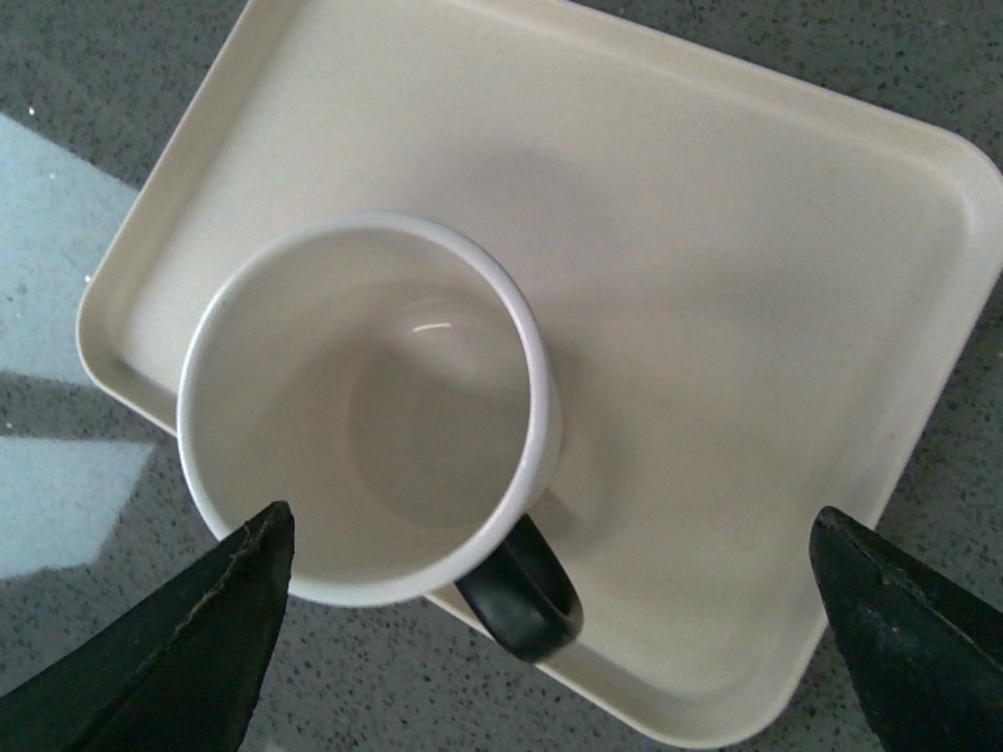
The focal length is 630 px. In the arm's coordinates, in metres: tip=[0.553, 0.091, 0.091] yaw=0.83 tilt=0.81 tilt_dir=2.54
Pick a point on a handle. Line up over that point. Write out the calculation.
Handle: at (521, 594)
Spot straight below the gripper: (570, 543)
Gap right in the image ~ -0.010 m
Gap up in the image ~ -0.014 m
Image right, in the arm's axes = (cos(yaw), sin(yaw)) = (cos(0.83), sin(0.83)) = (0.675, 0.738)
Image up, in the arm's axes = (-sin(yaw), cos(yaw)) = (-0.738, 0.675)
Move = gap right * image right + gap up * image up = -0.010 * (0.675, 0.738) + (-0.014) * (-0.738, 0.675) = (0.004, -0.017) m
New position = tip + move = (0.553, 0.091) + (0.004, -0.017) = (0.557, 0.074) m
Distance to move = sqrt(0.004**2 + (-0.017)**2) = 0.017 m
Lined up to begin with (within 0.02 m)? 0.017 < 0.02, so yes
